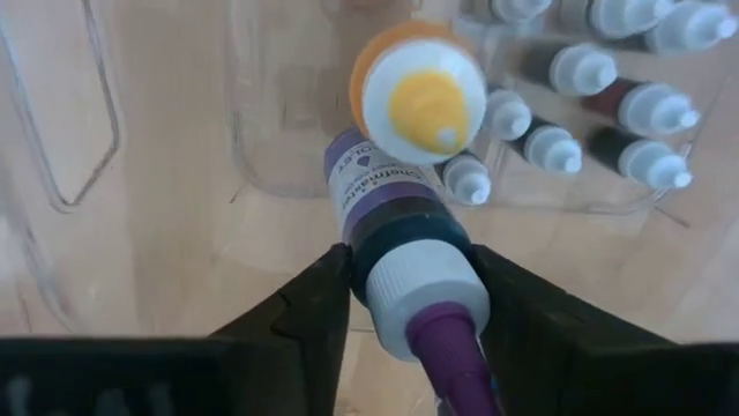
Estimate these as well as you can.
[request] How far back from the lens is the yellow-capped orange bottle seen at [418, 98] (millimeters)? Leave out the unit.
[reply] 78
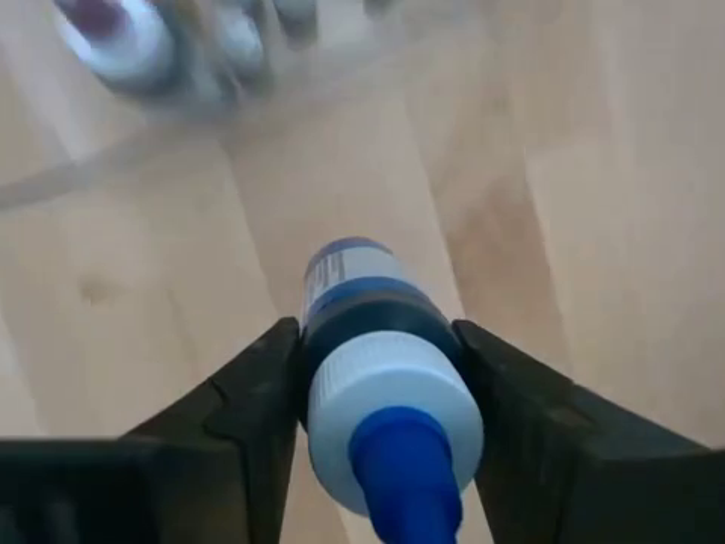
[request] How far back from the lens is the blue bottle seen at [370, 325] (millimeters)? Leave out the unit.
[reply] 90
